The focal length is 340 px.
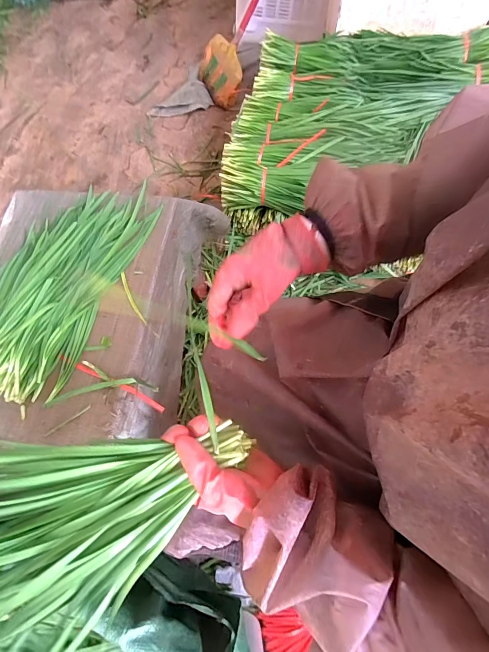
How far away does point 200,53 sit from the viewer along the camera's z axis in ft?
3.900

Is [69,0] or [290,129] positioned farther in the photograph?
[69,0]

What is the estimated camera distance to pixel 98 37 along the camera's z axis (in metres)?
1.268

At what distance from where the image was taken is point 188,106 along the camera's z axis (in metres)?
1.134

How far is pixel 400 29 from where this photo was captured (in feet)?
2.809

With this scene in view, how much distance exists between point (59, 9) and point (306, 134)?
1368 mm

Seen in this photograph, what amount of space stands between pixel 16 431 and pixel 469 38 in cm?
124.2

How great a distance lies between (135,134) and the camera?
3.676 feet

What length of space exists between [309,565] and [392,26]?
1135 mm

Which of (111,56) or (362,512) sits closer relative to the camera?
(362,512)

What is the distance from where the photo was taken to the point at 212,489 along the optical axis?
30.0 centimetres

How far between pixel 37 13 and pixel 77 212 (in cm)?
143.5

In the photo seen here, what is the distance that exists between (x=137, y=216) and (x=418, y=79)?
2.504ft

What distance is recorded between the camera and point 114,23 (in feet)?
4.224

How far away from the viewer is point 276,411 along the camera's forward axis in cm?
47.4

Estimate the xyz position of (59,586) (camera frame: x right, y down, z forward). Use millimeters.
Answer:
(-163, 229, 292)

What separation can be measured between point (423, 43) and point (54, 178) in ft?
3.648

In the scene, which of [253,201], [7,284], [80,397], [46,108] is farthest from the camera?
[46,108]

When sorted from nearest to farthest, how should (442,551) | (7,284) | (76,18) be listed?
(442,551) → (7,284) → (76,18)

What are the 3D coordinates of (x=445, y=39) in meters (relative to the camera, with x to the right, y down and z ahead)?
(0.478, -0.689, 0.835)

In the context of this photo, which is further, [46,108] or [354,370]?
[46,108]

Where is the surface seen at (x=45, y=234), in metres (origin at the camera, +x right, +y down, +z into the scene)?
(-0.364, -0.169, 0.593)

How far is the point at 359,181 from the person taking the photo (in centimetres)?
31.1
